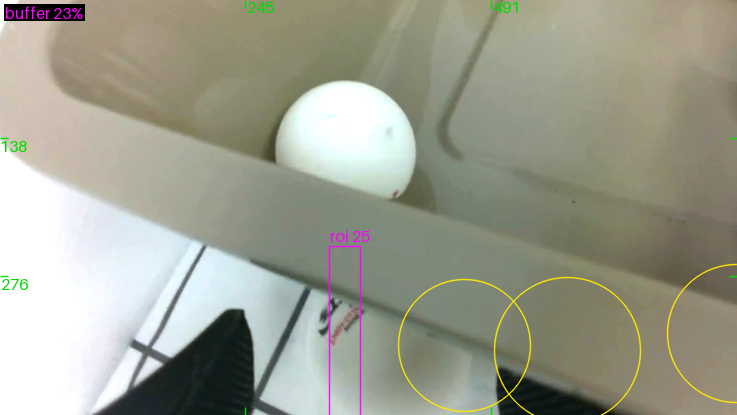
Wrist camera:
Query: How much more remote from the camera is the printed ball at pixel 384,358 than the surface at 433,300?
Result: 0.086 meters.
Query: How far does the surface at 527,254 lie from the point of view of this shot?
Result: 0.067 meters.
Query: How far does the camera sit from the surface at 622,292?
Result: 0.062 meters.
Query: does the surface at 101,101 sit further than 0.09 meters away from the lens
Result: Yes.
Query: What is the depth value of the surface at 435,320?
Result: 0.067 meters.
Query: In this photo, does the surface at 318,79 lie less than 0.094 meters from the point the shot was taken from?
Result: No.
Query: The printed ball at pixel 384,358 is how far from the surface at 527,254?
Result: 0.095 meters.
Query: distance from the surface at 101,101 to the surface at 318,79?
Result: 0.076 meters.
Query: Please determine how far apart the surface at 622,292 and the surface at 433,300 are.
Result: 0.021 meters.
